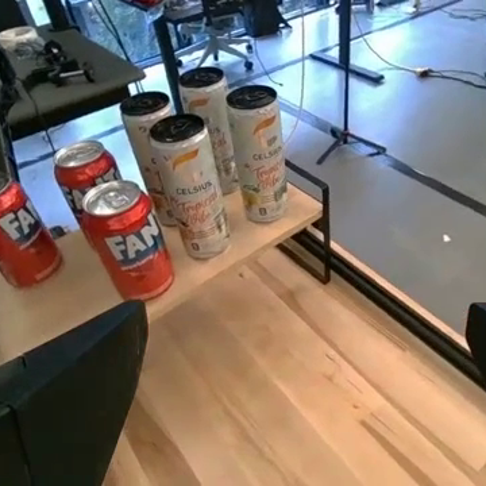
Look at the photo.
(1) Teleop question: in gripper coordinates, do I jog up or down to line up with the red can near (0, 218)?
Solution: Shift down.
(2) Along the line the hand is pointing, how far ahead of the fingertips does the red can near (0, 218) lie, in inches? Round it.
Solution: Approximately 13 inches.
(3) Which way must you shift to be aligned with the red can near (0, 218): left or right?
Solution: I'm going with left.
